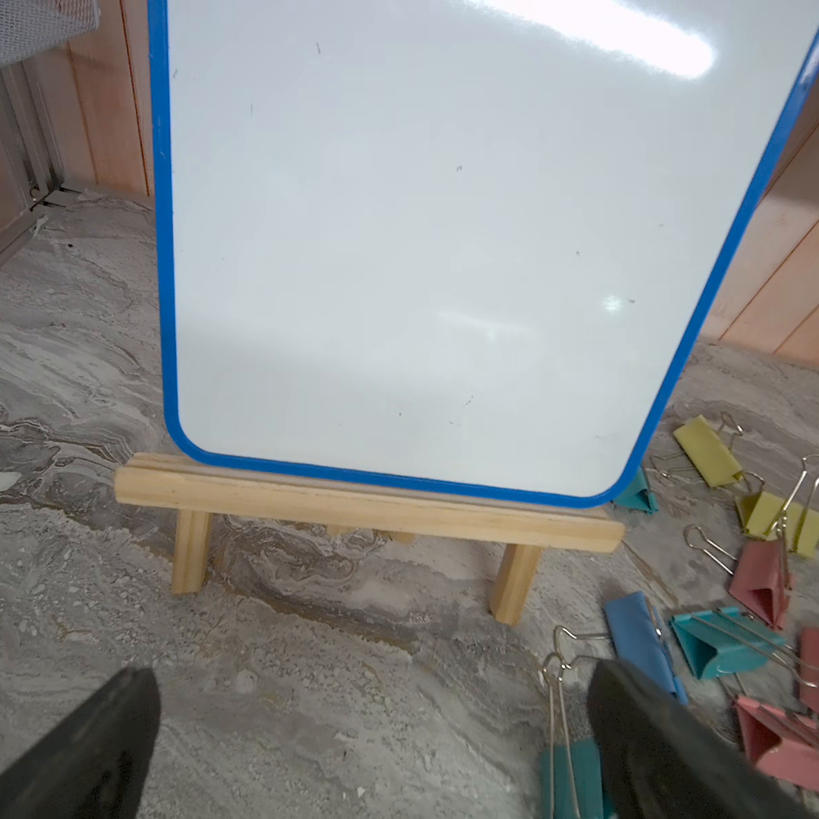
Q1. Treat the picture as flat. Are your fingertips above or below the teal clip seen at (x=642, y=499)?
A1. The fingertips appear below the teal clip seen at (x=642, y=499) in the picture.

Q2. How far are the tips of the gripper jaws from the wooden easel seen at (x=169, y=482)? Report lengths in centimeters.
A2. About 12.4 cm straight-line.

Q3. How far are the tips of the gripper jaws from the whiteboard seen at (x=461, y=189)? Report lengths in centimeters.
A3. About 14.3 cm straight-line.

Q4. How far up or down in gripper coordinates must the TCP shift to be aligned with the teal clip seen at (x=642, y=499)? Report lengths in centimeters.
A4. Move 11.1 cm down.

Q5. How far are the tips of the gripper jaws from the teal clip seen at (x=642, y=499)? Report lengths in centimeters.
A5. About 30.7 cm straight-line.

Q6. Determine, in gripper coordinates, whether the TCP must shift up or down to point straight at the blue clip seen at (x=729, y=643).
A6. The gripper should go down.

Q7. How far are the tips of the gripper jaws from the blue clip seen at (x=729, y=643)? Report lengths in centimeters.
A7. About 27.7 cm straight-line.

